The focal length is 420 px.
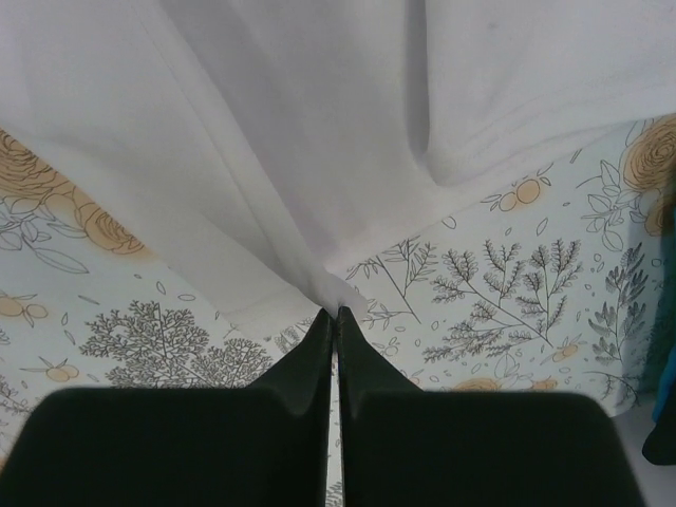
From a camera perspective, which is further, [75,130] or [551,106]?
[551,106]

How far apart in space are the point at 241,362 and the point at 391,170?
0.429 ft

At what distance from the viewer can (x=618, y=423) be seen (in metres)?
0.34

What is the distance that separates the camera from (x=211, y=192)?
0.15m

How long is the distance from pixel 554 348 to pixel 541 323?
0.03 meters

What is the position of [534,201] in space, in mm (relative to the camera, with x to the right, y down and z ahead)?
(92, -27, 193)

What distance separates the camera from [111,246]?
170 millimetres

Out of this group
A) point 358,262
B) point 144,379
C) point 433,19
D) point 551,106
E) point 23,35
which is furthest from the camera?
point 144,379

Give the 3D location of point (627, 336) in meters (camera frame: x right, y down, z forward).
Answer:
(0.192, 0.052, 0.272)

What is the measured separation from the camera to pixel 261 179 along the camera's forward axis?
0.501 feet

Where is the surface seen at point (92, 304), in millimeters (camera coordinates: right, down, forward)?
(-111, 21, 186)

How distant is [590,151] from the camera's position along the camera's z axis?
0.18 m

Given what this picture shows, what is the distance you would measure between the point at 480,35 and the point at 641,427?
0.35 meters

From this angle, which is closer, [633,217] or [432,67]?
[432,67]

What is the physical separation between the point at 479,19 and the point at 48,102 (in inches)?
5.60

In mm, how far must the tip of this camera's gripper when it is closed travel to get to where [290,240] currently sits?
37

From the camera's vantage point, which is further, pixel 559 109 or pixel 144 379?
pixel 144 379

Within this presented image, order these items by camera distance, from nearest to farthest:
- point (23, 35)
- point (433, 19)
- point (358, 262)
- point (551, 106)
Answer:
point (23, 35) < point (433, 19) < point (551, 106) < point (358, 262)

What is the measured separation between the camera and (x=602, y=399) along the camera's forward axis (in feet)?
1.04

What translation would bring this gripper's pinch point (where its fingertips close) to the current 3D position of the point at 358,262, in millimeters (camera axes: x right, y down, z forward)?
(11, -17, 47)

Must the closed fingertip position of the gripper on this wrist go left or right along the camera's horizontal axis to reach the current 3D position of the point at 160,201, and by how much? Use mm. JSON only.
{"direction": "left", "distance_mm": 65}

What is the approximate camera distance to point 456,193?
181 mm

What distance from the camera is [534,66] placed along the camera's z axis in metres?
0.15

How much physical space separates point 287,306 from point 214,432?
0.17 metres

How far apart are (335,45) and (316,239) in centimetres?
7.7

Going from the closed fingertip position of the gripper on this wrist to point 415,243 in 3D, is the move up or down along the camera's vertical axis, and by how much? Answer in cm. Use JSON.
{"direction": "up", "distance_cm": 2.6}

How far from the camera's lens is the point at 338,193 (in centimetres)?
17.3
